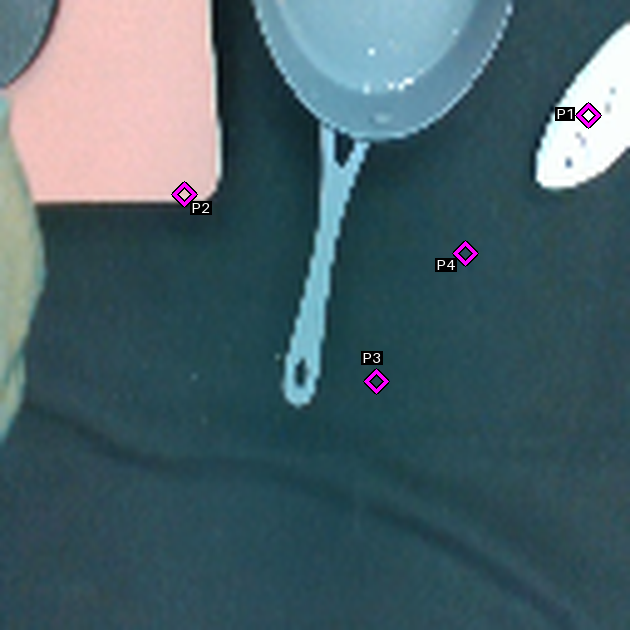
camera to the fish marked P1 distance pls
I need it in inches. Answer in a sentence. The fish marked P1 is at a depth of 11.5 inches.
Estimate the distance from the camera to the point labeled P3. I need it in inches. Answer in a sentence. The point labeled P3 is at a depth of 13.5 inches.
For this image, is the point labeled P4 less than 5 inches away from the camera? nope
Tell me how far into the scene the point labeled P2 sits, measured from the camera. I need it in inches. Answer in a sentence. The distance from the camera to the point labeled P2 is 11.0 inches.
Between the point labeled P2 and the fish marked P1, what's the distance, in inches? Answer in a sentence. The estimated distance from the fish marked P1 to the point labeled P2 is 7.7 inches.
